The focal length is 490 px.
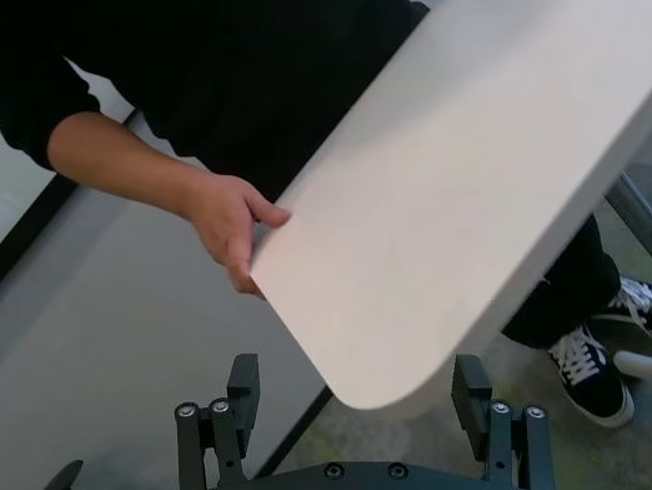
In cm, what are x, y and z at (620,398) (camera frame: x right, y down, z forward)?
(54.8, 28.5, 90.6)

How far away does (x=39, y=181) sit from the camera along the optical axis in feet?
3.934

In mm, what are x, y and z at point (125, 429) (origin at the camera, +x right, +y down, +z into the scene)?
(-592, 544, 1437)

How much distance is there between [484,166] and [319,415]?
57.92 inches

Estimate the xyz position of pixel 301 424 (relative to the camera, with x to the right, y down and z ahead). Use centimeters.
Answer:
(-8.1, 59.6, 162.8)

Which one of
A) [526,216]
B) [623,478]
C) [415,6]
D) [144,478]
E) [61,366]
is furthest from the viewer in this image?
[144,478]

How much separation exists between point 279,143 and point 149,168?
0.167m

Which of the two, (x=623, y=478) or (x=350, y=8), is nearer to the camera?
(x=350, y=8)

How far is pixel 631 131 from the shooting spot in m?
0.226

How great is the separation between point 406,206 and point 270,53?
1.085ft

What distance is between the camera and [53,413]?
135.1 cm

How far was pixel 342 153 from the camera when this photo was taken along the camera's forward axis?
502mm

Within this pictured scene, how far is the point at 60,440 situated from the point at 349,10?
1392 millimetres

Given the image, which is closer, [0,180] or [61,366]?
[0,180]

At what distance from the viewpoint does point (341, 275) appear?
34.2 centimetres

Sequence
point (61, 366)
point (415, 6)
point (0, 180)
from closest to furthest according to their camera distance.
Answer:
1. point (415, 6)
2. point (0, 180)
3. point (61, 366)

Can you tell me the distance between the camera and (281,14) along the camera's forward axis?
22.03 inches

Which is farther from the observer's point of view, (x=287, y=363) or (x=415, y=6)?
(x=287, y=363)

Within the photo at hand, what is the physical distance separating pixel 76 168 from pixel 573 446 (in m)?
1.000

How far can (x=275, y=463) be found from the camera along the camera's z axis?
5.342 ft

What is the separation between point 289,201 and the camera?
21.25 inches

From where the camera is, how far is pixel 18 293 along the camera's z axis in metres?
1.244

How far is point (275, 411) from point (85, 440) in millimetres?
565
